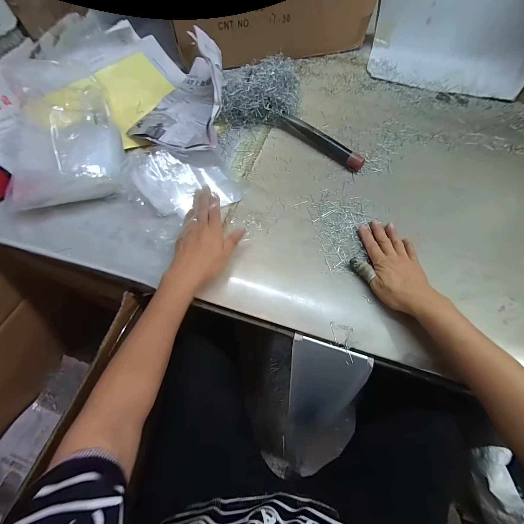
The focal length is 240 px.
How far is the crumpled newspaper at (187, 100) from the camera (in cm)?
49.2
